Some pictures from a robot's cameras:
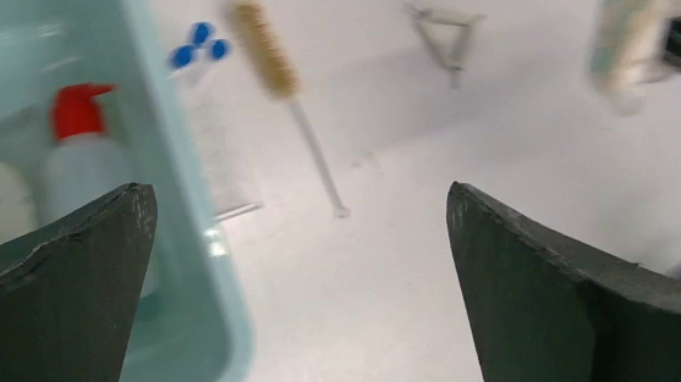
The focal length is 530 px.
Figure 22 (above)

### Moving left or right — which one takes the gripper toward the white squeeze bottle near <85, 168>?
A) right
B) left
B

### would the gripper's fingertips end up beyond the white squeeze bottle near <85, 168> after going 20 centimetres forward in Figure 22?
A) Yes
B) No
A

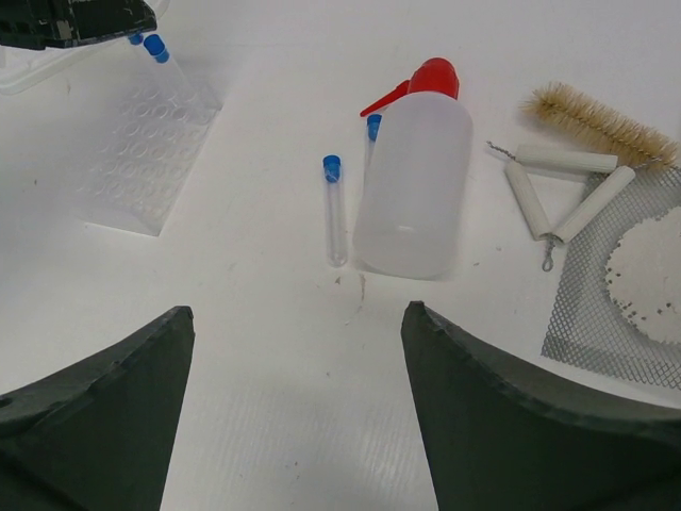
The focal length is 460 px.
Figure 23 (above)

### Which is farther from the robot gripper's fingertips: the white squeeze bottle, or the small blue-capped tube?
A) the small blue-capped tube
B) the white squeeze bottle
A

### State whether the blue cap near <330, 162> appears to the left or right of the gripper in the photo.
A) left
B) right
B

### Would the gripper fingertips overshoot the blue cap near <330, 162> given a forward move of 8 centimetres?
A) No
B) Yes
A

